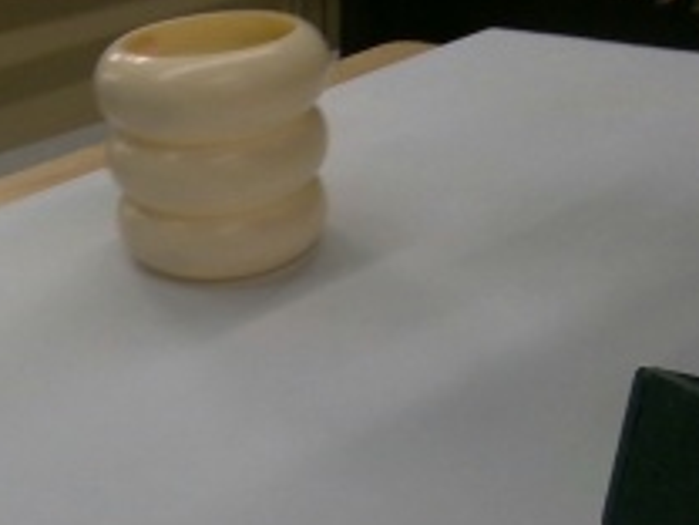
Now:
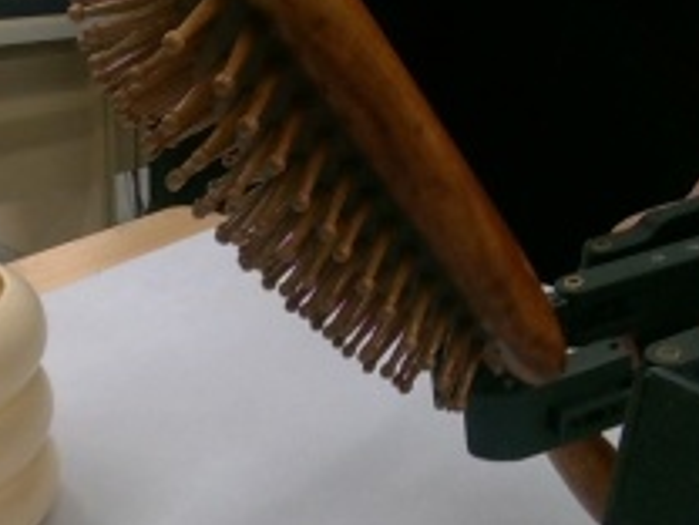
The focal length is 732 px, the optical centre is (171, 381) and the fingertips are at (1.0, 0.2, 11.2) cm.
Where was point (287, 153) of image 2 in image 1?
out of view
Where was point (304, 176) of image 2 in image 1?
out of view
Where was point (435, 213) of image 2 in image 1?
out of view
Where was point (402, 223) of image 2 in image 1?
out of view
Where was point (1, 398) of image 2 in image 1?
[288, 116]
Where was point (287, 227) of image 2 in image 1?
out of view
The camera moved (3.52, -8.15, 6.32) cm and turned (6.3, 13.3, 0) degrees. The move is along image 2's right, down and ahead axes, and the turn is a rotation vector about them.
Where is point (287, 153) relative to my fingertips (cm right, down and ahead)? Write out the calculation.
Match in image 1: out of view, so can't triangulate
Estimated depth ~ 13.0 cm
Right of the camera = (x - centre x) * depth / focal length = (287 - 171) * 13.0 / 732 = 2.1 cm
Down from the camera = (y - centre y) * depth / focal length = (153 - 381) * 13.0 / 732 = -4.0 cm
Offset = (right, down, depth) - fingertips = (2.1, -4.0, 13.0) - (1.0, 0.2, 11.2) = (1.1, -4.2, 1.8) cm
If I closed now, would that point be between the fingertips? no
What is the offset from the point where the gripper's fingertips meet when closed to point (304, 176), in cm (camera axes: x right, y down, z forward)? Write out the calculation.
Match in image 1: out of view, so can't triangulate
Estimated depth ~ 13.2 cm
Right of the camera = (x - centre x) * depth / focal length = (304 - 171) * 13.2 / 732 = 2.4 cm
Down from the camera = (y - centre y) * depth / focal length = (176 - 381) * 13.2 / 732 = -3.7 cm
Offset = (right, down, depth) - fingertips = (2.4, -3.7, 13.2) - (1.0, 0.2, 11.2) = (1.4, -3.9, 2.0) cm
If I closed now, would that point be between the fingertips? no
